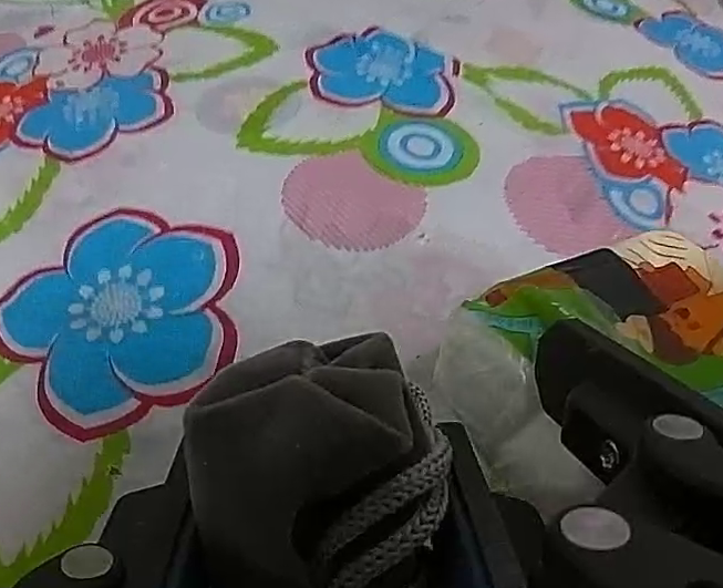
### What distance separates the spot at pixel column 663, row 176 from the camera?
The camera is 0.273 m from the spot at pixel column 663, row 176.

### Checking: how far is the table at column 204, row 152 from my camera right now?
Approximately 0.264 m.

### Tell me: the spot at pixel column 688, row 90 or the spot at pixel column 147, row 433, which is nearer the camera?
It looks like the spot at pixel column 147, row 433 is nearer.

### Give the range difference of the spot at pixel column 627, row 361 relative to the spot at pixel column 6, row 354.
-0.093 m, approximately.

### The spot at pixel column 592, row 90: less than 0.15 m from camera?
No.

